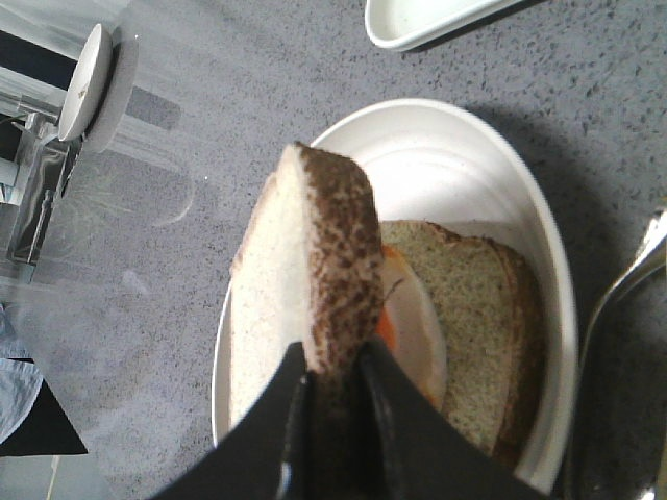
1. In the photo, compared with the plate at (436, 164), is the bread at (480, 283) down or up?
Down
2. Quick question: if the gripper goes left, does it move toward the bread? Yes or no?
No
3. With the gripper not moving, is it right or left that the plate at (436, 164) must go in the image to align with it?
Left
